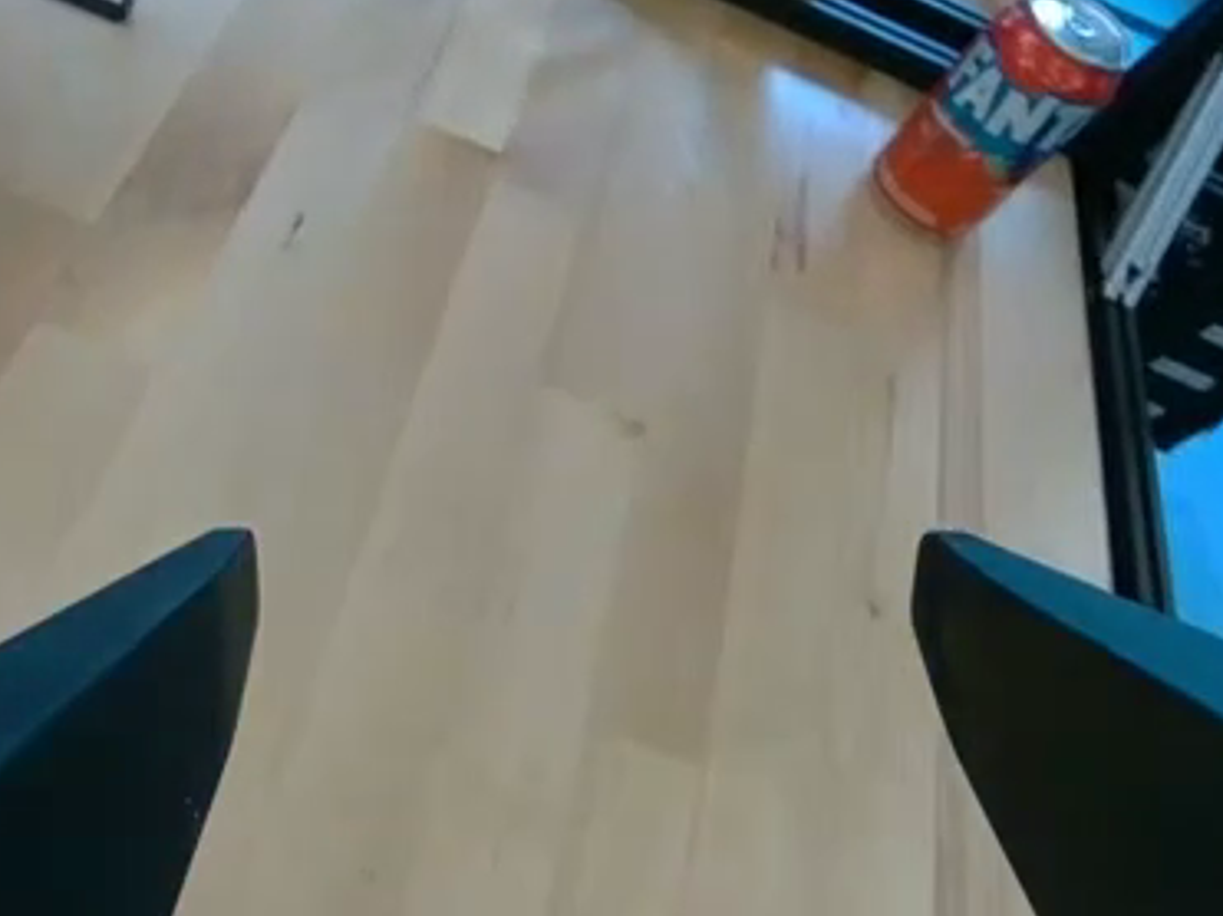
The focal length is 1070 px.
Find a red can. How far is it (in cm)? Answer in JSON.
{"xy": [1026, 84], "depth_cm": 48.4}
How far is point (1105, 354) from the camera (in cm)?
56.4
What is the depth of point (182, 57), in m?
0.47
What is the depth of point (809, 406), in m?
0.48
